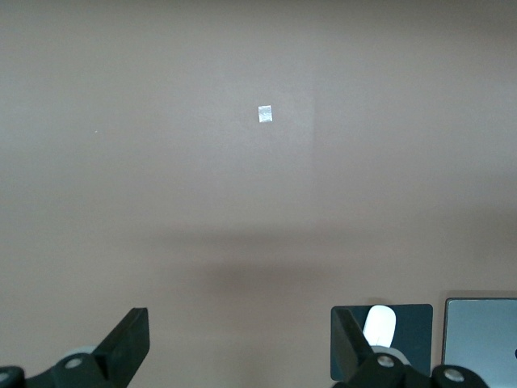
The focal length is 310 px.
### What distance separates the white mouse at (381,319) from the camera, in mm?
618 mm.

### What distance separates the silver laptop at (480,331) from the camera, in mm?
630 mm.

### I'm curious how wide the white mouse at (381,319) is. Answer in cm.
5.7 cm.

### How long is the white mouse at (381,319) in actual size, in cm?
8.1 cm.

